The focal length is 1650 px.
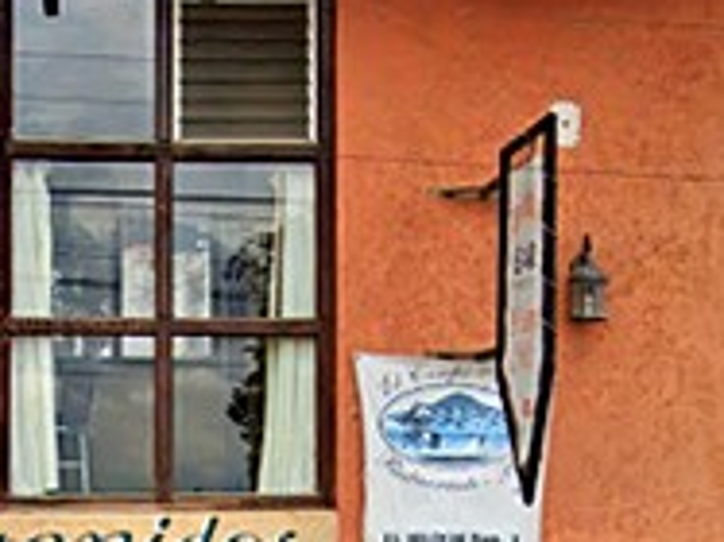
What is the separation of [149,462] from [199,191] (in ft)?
4.26

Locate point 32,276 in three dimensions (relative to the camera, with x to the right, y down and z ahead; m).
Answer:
(-1.53, 0.02, 7.55)

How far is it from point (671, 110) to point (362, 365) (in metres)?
1.93

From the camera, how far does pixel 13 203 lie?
757cm

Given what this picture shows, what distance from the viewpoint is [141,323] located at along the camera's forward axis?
7618mm

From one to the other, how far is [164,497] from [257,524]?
45 cm

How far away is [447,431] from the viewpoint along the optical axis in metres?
7.69

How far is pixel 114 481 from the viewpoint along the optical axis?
297 inches

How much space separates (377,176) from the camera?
7.77 meters

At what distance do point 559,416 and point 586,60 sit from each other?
168 cm

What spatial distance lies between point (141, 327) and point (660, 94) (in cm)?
268

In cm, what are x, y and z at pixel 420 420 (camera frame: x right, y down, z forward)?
(26, 69, 768)

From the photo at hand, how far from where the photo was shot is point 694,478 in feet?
26.1

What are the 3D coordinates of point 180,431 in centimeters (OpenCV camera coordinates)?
(-85, 75, 764)

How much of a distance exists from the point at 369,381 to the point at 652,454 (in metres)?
1.39

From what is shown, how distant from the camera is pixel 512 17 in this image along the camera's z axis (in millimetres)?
8019

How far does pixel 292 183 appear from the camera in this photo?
7873 millimetres

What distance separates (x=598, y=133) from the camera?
317 inches
